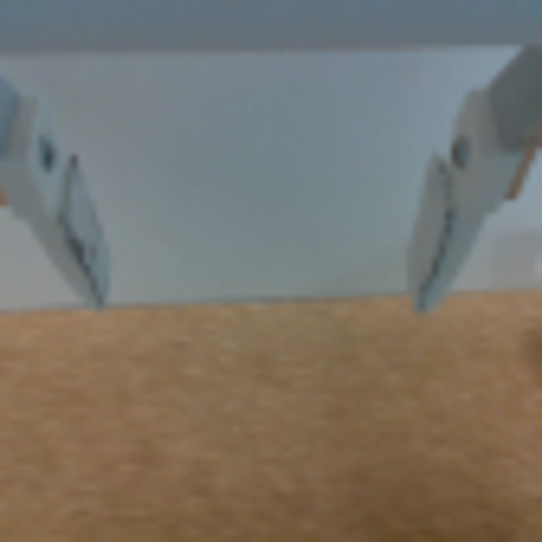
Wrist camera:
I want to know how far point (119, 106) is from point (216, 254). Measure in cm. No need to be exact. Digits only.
12
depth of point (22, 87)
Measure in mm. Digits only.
354
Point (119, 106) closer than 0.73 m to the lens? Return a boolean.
true
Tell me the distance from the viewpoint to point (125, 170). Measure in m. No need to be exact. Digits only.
0.40
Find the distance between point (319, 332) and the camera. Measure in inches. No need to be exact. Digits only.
19
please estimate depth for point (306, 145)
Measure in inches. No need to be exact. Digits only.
16
